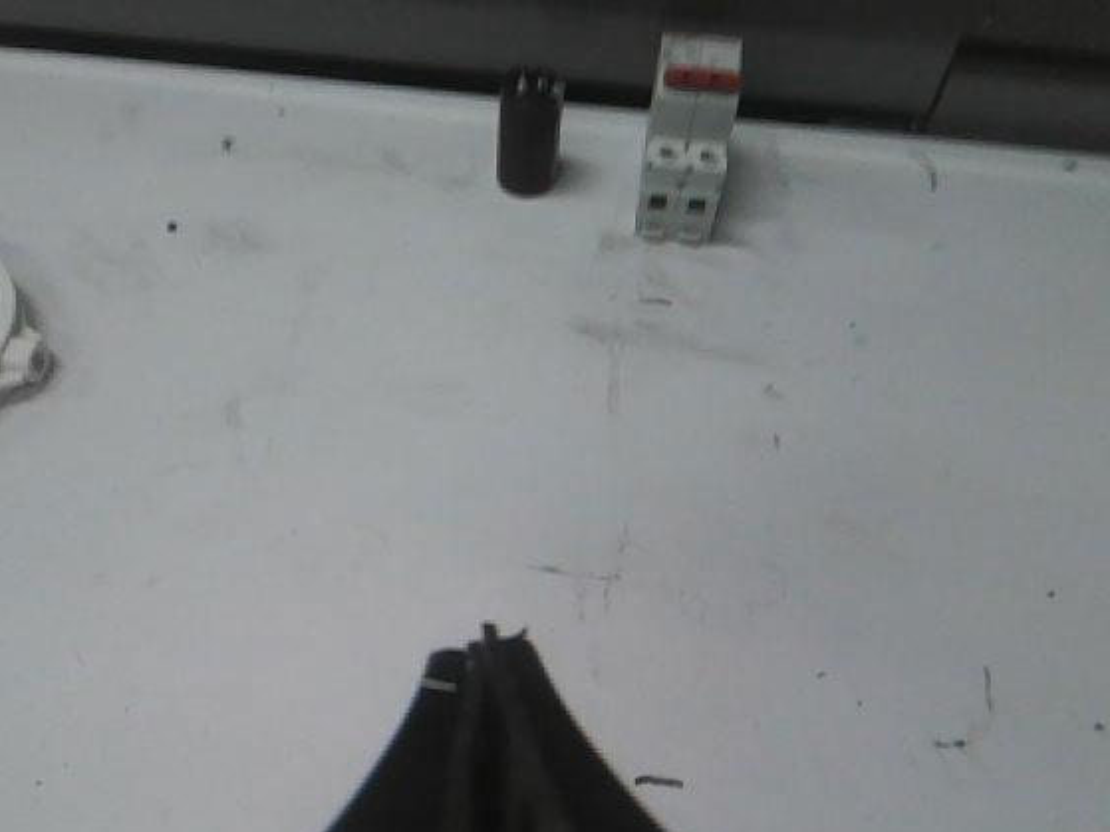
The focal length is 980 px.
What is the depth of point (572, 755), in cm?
8.6
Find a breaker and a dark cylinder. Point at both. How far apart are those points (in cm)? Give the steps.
Breaker: pixel (697, 74), depth: about 42.2 cm
Dark cylinder: pixel (529, 90), depth: about 45.2 cm
Difference across the image: about 7.1 cm
Depth difference = 45.2 - 42.2 = 3.0 cm
Distance = sqrt(difference across the image^2 + depth difference^2) = sqrt(7.1^2 + 3.0^2) = 7.7 cm
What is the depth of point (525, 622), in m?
0.351
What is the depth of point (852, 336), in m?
0.432
